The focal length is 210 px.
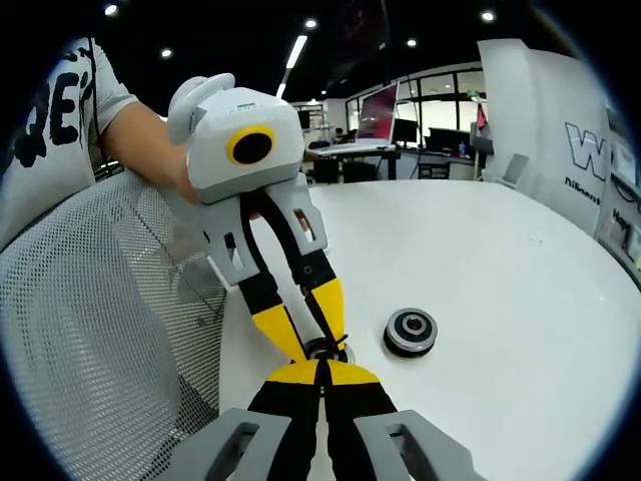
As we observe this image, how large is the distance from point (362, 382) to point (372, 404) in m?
0.017

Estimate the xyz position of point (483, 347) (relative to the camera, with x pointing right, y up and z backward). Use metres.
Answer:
(0.140, -0.081, -0.133)

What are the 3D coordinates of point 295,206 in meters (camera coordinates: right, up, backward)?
(-0.019, 0.033, -0.146)

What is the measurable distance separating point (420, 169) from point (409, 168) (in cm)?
10.6

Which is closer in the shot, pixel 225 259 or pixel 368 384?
pixel 368 384

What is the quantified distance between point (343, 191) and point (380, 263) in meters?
0.325

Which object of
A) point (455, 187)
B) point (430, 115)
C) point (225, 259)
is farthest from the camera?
point (430, 115)

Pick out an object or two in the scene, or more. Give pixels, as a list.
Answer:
- black rubber ring (317,346)

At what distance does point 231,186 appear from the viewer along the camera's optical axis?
0.117 meters

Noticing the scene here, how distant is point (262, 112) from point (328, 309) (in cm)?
12.3

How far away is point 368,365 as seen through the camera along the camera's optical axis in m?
0.142

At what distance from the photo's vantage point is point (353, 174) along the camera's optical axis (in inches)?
86.51

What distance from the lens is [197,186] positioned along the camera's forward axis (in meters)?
0.100

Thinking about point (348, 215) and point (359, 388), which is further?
point (348, 215)

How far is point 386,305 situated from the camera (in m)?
0.193

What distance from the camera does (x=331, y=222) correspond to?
1.184 feet

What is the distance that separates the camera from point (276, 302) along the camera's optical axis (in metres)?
0.123

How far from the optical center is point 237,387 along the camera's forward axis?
0.130 metres
